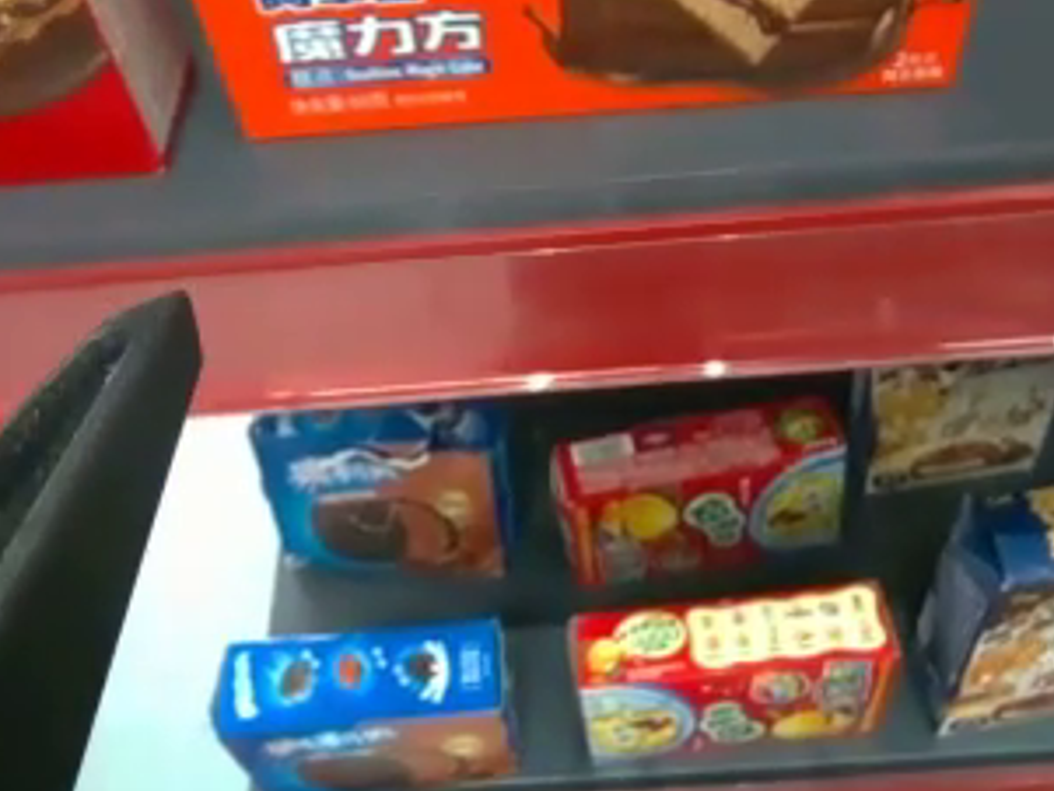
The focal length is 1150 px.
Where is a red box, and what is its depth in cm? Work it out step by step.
Pixel: (754, 670)
Edges: (580, 690), (897, 653)
Size in the image = sqrt((897 - 580)^2 + (690 - 653)^2) = 319 px
Actual size ≈ 14.3 cm
Distance = focal length * actual size / size in the image = 1150 * 14.3 / 319 = 51.6 cm
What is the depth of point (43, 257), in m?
0.253
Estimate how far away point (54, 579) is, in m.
0.093
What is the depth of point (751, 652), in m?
0.510
